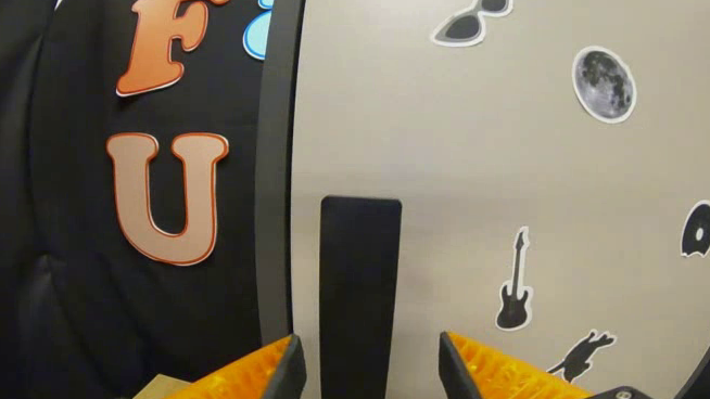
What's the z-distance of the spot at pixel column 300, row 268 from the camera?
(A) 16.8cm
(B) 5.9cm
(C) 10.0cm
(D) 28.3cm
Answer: A
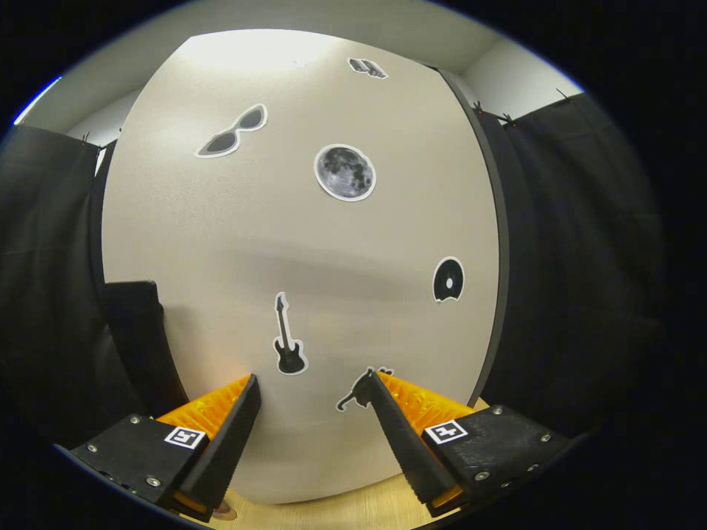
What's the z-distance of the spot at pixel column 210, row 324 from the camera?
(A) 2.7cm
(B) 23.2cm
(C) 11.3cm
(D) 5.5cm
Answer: C
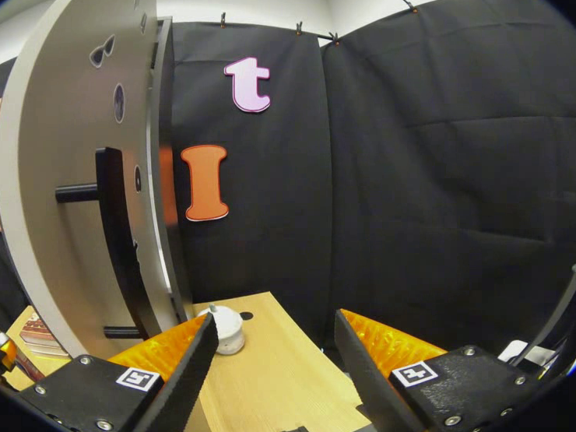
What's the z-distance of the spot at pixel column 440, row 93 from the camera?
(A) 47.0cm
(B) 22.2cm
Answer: B
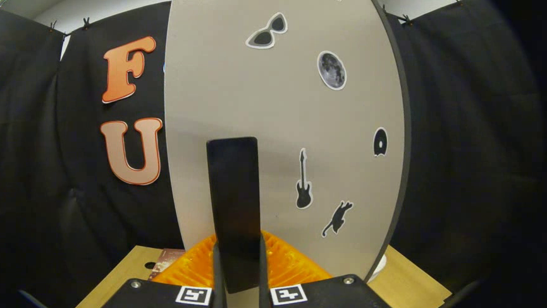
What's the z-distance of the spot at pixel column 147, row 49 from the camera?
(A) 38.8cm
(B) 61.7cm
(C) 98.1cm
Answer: B
